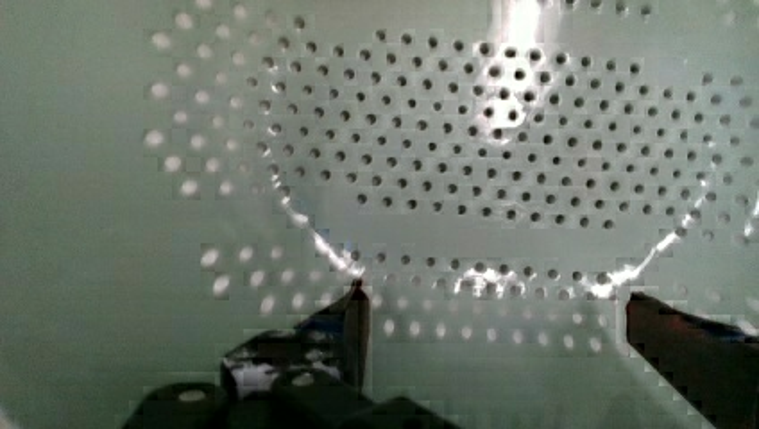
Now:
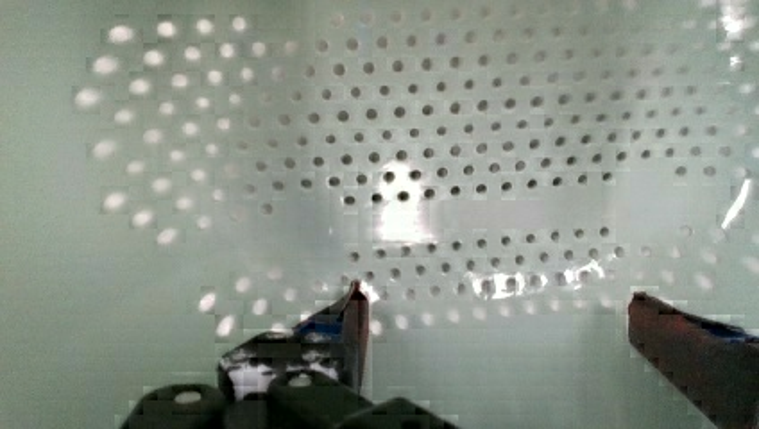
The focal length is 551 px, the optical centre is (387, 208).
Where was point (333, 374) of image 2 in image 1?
on the gripper
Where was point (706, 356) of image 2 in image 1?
on the gripper
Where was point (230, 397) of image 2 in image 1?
on the gripper
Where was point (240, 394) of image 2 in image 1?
on the gripper
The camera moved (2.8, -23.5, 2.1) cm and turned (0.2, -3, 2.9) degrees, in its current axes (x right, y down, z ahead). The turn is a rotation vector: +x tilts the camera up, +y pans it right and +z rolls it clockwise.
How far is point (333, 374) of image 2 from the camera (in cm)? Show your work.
Match in image 1: it moves with the camera, so can't triangulate
Depth by eye ≈ 10.8 cm
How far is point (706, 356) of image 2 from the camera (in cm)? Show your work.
Match in image 1: it moves with the camera, so can't triangulate
Depth by eye ≈ 13.2 cm
